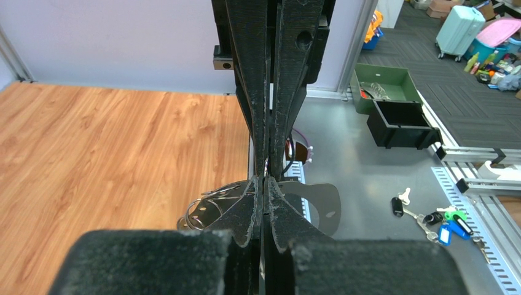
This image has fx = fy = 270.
Does dragging the key at 476,239 leftward take it away from the middle of the image? no
To move the green bin at 393,79 farther from the middle of the picture, which way would it have to go, right or left? right
